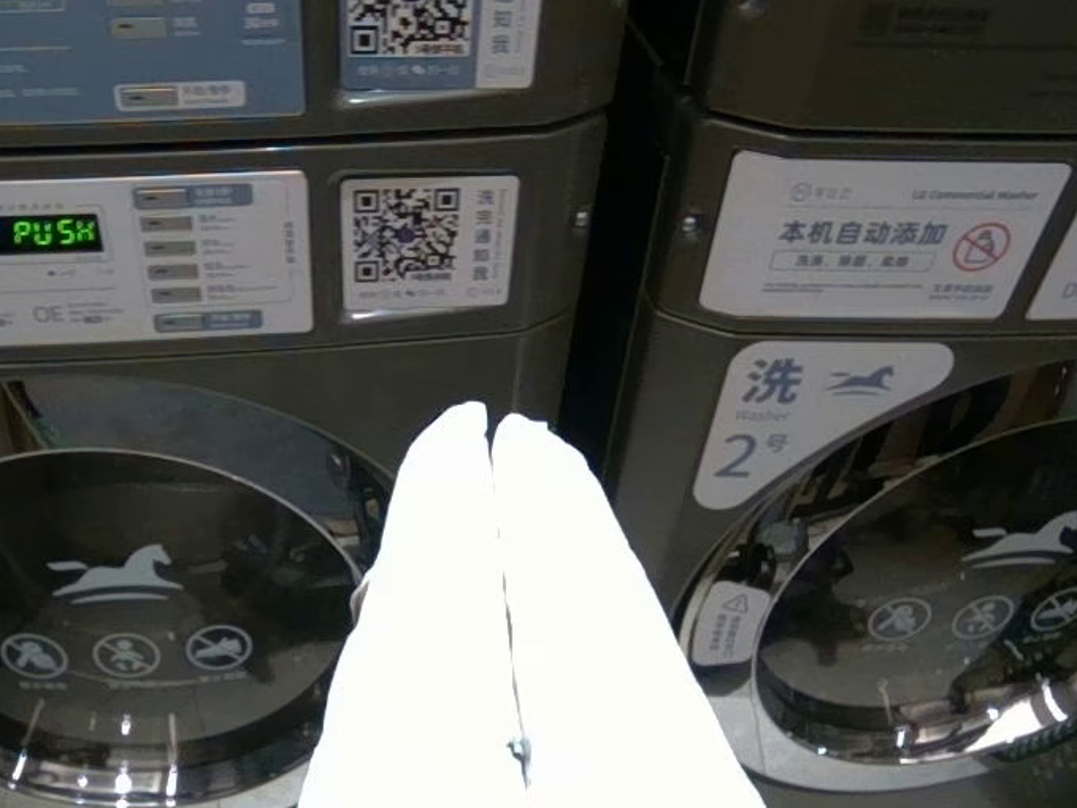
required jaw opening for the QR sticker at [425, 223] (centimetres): 9.6
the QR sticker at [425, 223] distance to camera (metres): 0.597
